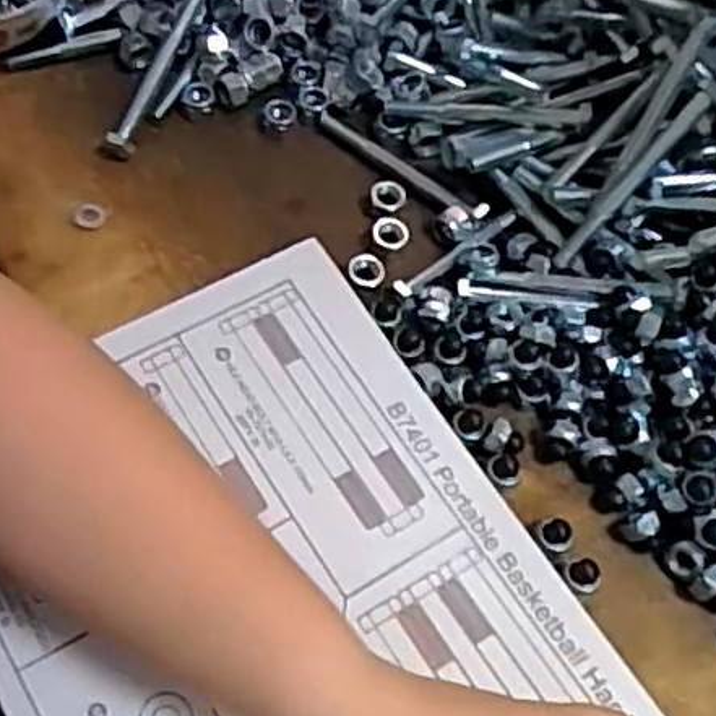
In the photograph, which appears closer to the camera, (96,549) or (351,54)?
(96,549)

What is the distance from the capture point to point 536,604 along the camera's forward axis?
41.2 centimetres

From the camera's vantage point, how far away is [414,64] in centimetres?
53.7

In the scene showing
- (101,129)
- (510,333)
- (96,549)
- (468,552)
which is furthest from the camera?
(101,129)

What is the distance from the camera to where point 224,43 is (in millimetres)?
531

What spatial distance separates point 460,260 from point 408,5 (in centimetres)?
15.6

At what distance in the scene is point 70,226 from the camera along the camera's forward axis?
1.583ft

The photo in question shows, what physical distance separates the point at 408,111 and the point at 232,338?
6.78 inches

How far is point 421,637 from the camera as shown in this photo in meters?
0.399

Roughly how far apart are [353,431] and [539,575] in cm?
10.1

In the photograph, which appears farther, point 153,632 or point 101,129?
point 101,129

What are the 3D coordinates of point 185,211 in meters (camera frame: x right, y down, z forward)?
(-0.088, -0.075, 0.495)

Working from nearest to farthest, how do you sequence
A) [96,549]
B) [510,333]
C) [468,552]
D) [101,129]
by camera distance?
[96,549] → [468,552] → [510,333] → [101,129]

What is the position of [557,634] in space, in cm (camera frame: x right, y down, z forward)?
(8.2, 11.4, 40.6)

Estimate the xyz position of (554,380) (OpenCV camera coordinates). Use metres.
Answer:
(0.089, 0.011, 0.456)

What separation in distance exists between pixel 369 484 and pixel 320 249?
0.121 metres

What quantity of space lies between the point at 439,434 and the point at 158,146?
215mm

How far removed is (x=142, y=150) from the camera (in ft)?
1.671

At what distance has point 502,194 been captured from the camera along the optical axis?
0.514 meters

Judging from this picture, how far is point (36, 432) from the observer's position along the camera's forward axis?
0.298 m

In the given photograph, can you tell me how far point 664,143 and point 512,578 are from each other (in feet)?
0.715

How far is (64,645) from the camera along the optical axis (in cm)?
37.0
